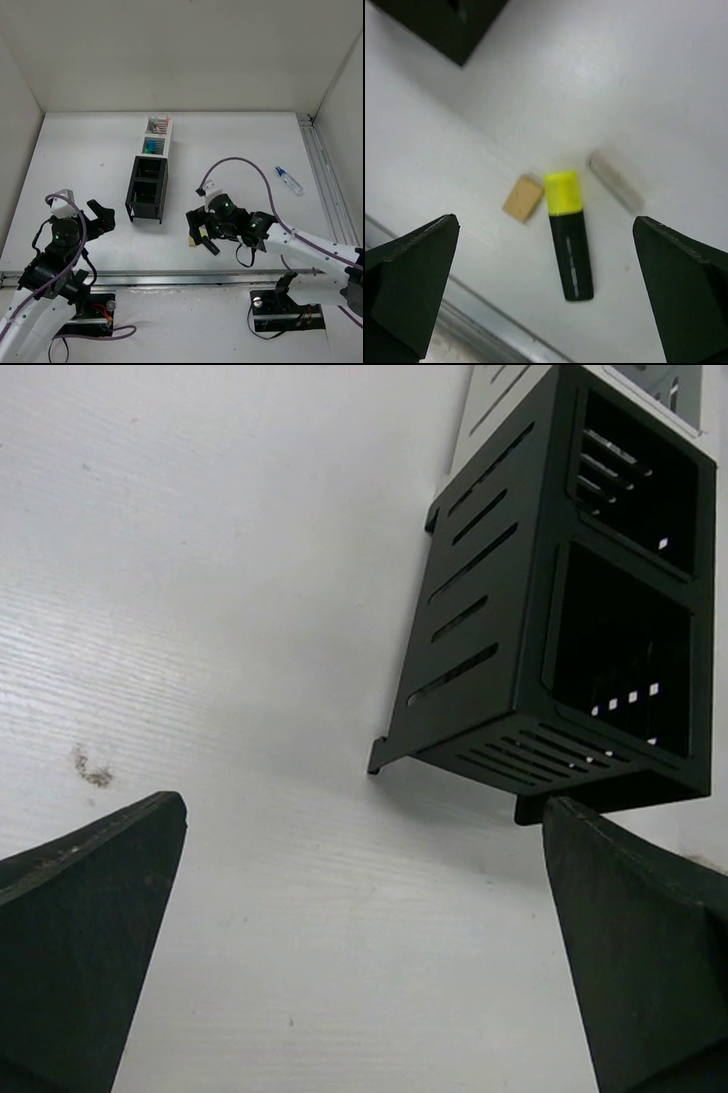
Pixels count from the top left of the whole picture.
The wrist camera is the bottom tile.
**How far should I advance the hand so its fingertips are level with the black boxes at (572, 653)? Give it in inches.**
About 6.5 in.

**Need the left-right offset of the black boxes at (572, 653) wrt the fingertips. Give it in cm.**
Right: 11.1 cm.

